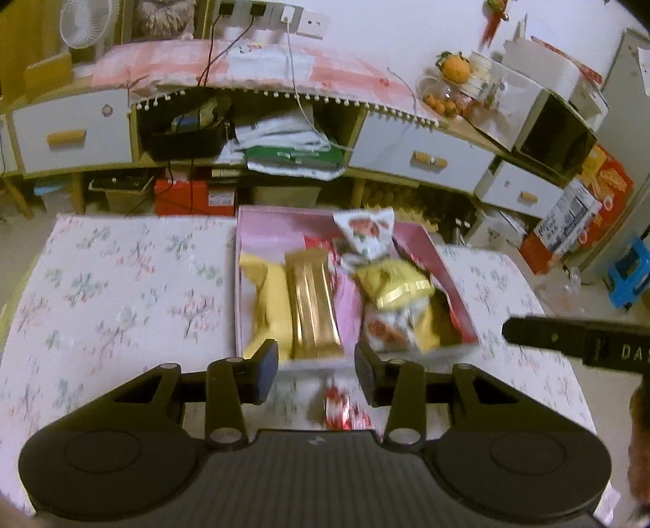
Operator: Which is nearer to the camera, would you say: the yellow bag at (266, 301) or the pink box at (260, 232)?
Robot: the yellow bag
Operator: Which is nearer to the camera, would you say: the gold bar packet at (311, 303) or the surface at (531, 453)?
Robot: the surface at (531, 453)
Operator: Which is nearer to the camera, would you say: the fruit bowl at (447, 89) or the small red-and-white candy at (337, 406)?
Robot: the small red-and-white candy
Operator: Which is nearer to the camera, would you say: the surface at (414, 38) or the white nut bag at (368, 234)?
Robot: the white nut bag at (368, 234)
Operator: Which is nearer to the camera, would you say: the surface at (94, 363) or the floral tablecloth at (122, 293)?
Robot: the surface at (94, 363)
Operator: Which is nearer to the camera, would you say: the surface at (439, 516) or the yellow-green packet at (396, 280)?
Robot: the surface at (439, 516)
